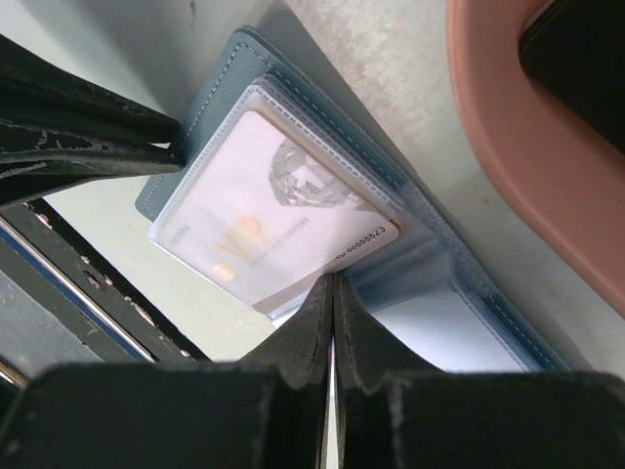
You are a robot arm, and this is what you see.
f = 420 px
### How far the fingers are from the pink tray @ (569,185)?
93 millimeters.

